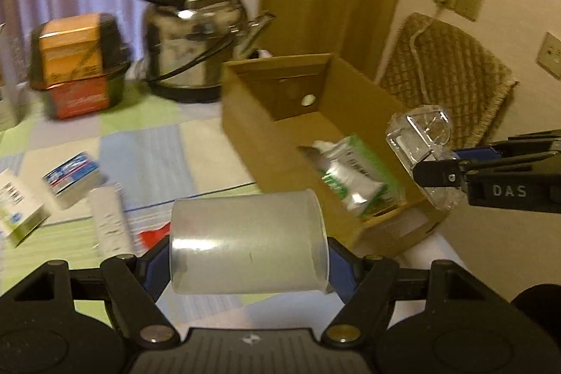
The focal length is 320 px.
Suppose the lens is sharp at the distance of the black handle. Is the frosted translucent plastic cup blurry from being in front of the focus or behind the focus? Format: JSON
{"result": "in front of the focus"}
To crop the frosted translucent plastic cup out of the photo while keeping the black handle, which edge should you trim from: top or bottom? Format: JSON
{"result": "bottom"}
